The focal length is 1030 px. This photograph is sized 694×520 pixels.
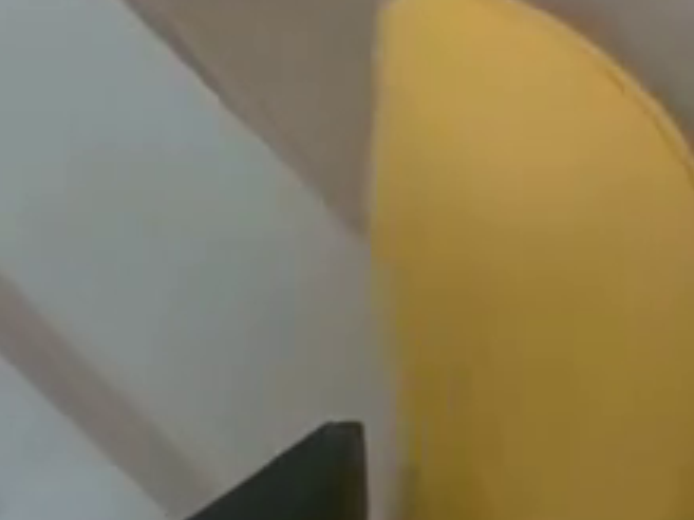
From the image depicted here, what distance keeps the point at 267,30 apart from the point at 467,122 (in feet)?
0.10

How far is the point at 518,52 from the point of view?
0.322 feet

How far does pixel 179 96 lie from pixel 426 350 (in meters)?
0.04

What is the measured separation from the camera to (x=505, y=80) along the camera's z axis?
98 mm

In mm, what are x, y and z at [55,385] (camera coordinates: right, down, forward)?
(-36, 16, 134)

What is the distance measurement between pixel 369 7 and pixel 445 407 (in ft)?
0.15

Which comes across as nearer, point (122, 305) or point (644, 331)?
point (644, 331)

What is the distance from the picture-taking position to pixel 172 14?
121 millimetres

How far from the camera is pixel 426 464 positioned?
107 millimetres

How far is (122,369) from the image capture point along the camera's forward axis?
13.1 centimetres

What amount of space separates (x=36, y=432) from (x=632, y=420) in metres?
0.08

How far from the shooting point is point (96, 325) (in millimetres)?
131

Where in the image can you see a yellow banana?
(552, 340)

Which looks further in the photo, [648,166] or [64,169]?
[64,169]

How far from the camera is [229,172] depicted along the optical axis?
4.82 inches

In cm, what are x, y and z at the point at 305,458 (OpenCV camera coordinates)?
(-0.3, 1.8, 9.4)

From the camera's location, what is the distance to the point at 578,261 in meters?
0.10

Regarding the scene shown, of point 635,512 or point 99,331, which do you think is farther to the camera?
point 99,331
